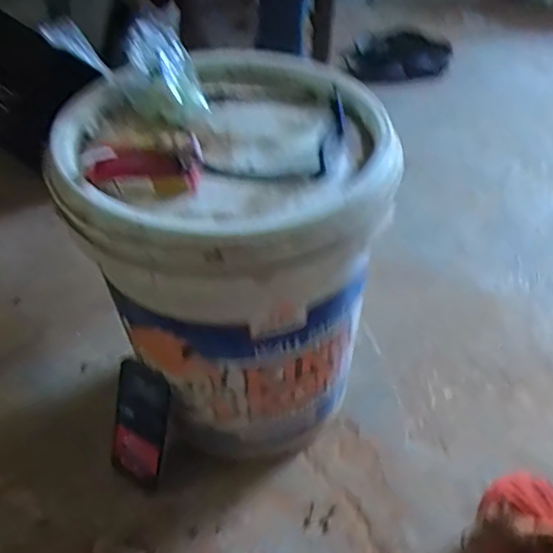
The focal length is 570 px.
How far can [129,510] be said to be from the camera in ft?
2.126

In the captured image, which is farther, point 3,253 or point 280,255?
point 3,253

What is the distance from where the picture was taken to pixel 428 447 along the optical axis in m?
0.709

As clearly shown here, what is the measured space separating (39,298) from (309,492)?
0.518 meters

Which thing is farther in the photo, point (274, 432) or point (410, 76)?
point (410, 76)

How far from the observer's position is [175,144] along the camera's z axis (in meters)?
0.509

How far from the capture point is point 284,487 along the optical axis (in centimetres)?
67.0

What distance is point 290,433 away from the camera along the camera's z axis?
67.6 cm

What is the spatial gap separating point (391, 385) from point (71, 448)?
42.8 cm

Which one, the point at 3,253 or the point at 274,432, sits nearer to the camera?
the point at 274,432

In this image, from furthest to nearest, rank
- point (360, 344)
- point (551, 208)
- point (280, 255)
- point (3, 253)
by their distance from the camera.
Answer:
1. point (551, 208)
2. point (3, 253)
3. point (360, 344)
4. point (280, 255)

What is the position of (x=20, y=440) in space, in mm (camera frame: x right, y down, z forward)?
(-326, 212, 743)

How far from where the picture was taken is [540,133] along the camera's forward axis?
4.118 feet

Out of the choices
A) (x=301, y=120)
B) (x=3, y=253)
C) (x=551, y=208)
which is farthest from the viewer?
(x=551, y=208)

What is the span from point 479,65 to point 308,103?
998 mm

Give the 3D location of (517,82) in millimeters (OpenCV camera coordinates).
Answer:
(580, -461, 1393)

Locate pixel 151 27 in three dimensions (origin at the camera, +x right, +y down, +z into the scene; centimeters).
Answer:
(-11.6, -23.3, 58.7)

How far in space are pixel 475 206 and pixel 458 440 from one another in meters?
0.514

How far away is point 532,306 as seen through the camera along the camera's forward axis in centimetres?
88.1

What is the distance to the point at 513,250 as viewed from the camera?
0.979 metres

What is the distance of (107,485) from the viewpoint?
681mm

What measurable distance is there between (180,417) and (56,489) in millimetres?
190

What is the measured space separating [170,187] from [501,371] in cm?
54.5
